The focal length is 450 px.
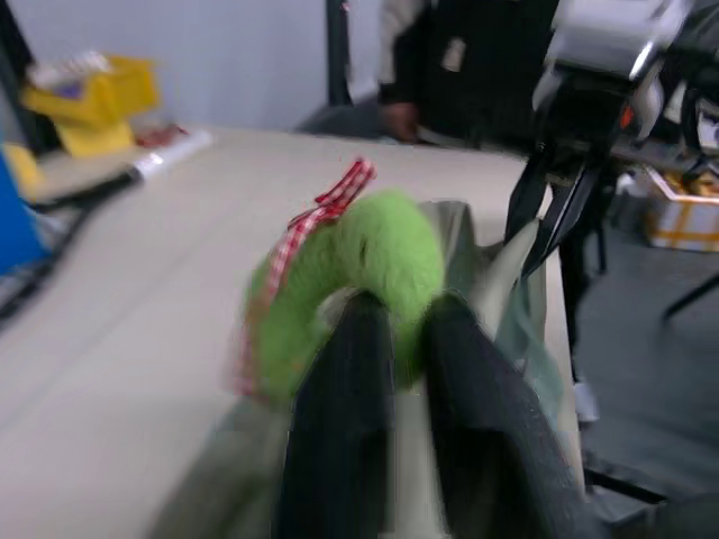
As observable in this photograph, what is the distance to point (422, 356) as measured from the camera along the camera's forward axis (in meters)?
0.080

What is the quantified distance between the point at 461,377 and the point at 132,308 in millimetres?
399

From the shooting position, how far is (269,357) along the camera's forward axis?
13.0 cm

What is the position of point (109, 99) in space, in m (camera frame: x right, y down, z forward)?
(-0.382, -0.261, 0.663)

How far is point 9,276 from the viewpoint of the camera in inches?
16.68

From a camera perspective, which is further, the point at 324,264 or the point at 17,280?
the point at 17,280

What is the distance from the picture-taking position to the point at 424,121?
883 mm

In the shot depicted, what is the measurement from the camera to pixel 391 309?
8.5 cm

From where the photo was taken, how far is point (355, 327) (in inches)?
2.99

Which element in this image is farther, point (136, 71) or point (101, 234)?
point (136, 71)

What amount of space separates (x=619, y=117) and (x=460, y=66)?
0.687 m

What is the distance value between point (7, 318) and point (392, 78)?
29.12 inches

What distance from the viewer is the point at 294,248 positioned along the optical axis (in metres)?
0.117

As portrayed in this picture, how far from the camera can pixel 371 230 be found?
0.094 meters

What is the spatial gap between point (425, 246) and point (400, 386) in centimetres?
2.9

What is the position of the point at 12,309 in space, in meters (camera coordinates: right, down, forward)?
(-0.302, 0.033, 0.379)

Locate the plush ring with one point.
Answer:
(349,264)

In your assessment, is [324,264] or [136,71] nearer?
[324,264]
